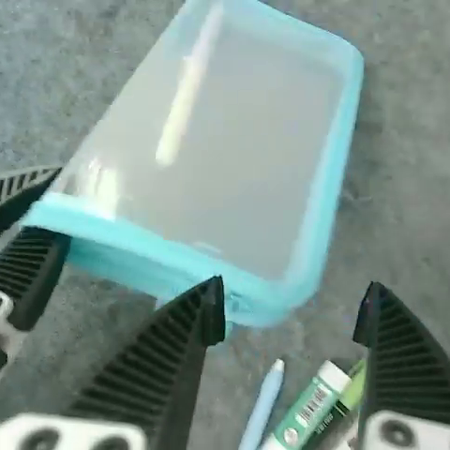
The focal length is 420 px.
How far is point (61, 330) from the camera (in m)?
0.276
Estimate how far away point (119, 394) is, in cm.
8.3
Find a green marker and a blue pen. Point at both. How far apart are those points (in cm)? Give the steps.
Green marker: pixel (316, 400), depth: about 26.7 cm
Blue pen: pixel (273, 382), depth: about 27.5 cm
Offset in the image plane: about 2.8 cm
Depth offset = 27.5 - 26.7 = 0.8 cm
Straight-line distance = sqrt(offset in the image plane^2 + depth offset^2) = sqrt(2.8^2 + 0.8^2) = 2.9 cm
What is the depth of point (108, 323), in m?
0.278
